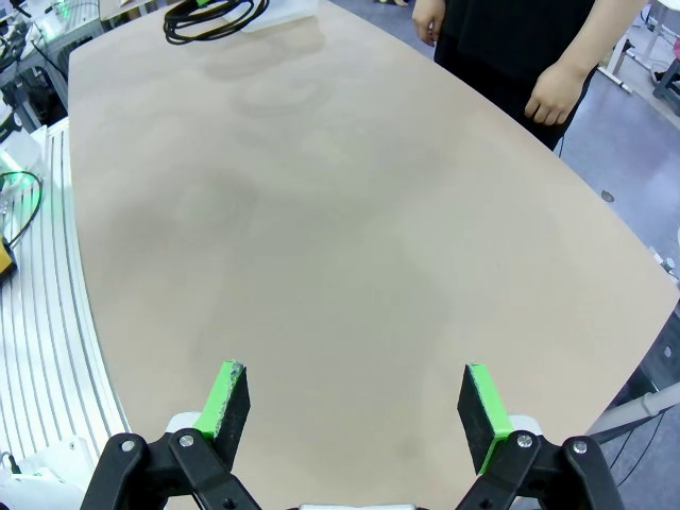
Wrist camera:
proximity winner the surface at (271, 398) vs the surface at (145, 186) = The surface at (271, 398)
measured distance the surface at (145, 186) to the surface at (173, 440) = 43.4 cm
nearest pick (the surface at (320, 393), the surface at (428, 105)) = The surface at (320, 393)
the surface at (173, 440) depth = 8.6 cm
3D dist the surface at (400, 19) to the surface at (428, 105) = 276.8 cm
straight-line distance the surface at (271, 398) to the surface at (320, 393) = 4.2 cm
lens-to-surface at (400, 19) distance = 263.5 cm
